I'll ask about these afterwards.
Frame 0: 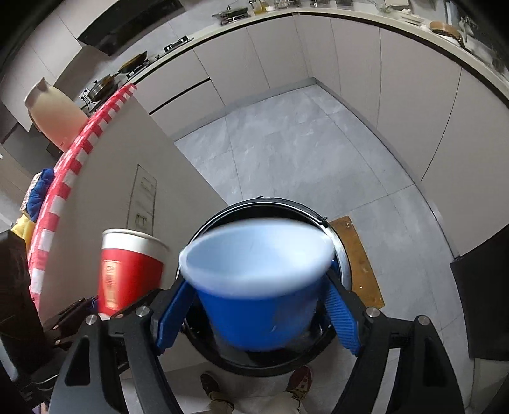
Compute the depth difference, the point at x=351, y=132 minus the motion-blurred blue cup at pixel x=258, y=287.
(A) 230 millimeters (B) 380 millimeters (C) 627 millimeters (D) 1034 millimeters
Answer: D
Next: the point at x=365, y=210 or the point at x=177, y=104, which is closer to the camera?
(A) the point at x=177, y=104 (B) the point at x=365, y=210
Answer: B
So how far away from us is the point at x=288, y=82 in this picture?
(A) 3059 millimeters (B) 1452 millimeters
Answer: B
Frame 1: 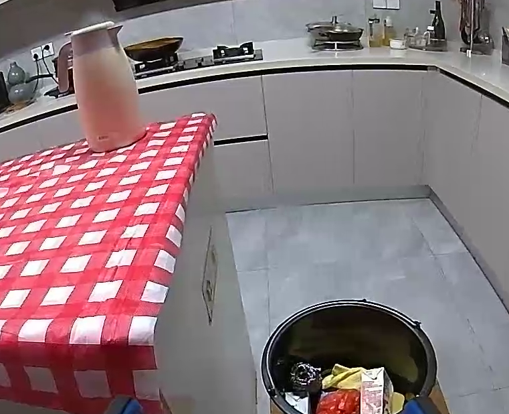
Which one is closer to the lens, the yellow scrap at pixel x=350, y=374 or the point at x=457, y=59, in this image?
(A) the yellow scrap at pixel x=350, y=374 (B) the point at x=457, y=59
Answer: A
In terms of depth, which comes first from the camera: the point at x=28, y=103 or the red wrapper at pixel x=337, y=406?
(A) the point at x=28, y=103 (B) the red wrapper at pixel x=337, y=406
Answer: B
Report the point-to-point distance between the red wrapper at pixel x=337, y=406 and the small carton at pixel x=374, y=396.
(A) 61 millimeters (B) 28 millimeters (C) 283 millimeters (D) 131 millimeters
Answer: A
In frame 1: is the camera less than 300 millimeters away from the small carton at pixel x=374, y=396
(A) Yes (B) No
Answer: B
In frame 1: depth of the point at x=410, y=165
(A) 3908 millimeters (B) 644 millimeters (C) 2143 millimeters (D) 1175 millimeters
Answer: C
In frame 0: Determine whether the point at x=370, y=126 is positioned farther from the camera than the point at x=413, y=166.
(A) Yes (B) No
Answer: A
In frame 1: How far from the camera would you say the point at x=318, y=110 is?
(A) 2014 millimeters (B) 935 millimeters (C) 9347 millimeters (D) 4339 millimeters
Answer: A
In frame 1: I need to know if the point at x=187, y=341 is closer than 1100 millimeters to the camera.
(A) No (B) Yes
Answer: B
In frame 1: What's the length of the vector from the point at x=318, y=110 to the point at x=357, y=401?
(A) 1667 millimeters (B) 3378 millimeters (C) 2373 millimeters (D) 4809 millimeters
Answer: A
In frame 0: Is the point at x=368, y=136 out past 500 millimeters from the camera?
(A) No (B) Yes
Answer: B
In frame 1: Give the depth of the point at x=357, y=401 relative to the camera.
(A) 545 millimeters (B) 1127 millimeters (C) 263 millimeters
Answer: A
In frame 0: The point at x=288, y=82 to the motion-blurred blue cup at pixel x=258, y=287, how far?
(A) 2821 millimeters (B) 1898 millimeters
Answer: B
